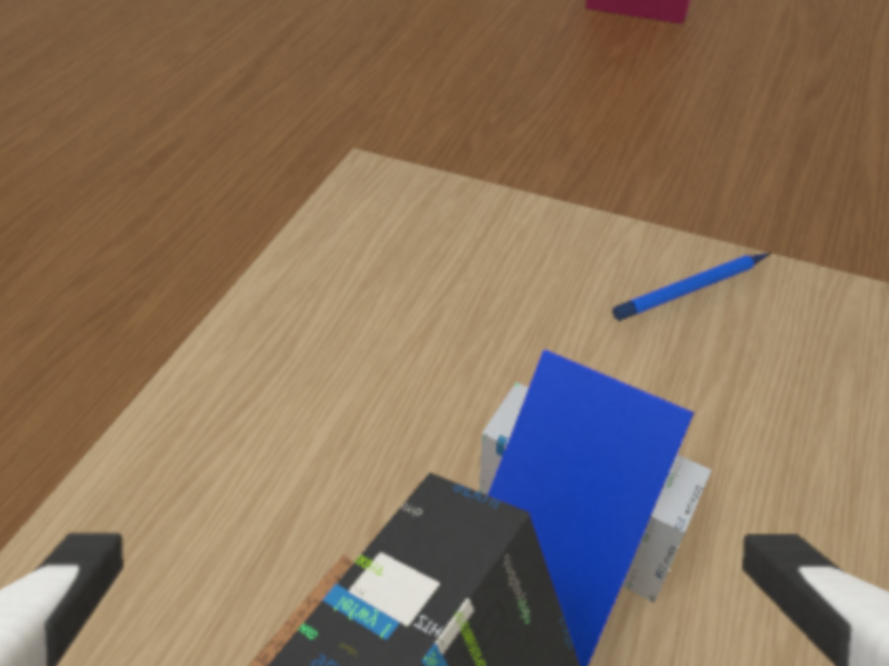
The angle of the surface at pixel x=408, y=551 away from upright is 71 deg.
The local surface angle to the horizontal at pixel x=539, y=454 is 48 deg.
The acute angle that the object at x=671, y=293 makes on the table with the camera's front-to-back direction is 63 deg.
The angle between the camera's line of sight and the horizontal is 48 deg.
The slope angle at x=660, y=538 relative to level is 90 deg.
